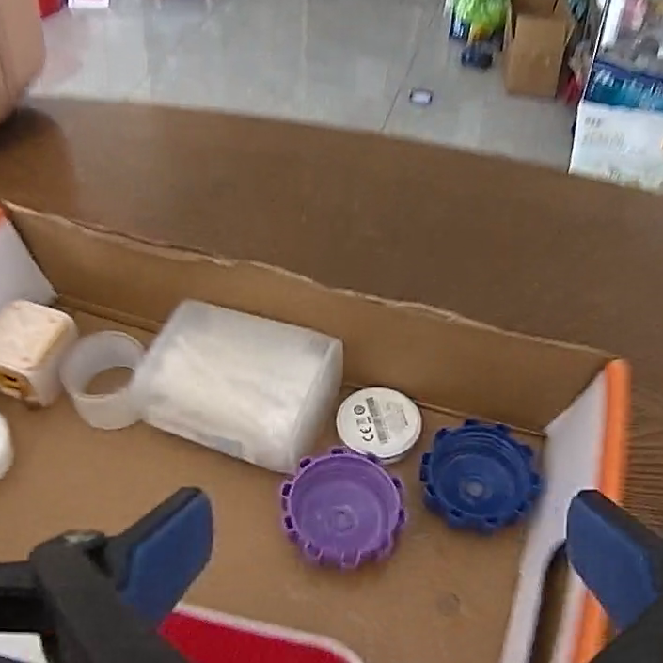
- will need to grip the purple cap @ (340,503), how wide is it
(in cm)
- Looks like 5.1 cm.
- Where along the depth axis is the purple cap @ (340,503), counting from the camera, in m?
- About 0.284 m.
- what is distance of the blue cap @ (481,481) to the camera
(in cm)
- The depth is 29.8 cm.
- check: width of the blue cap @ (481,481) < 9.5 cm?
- Yep
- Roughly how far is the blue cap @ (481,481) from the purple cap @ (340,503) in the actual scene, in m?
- It comes to 0.062 m.
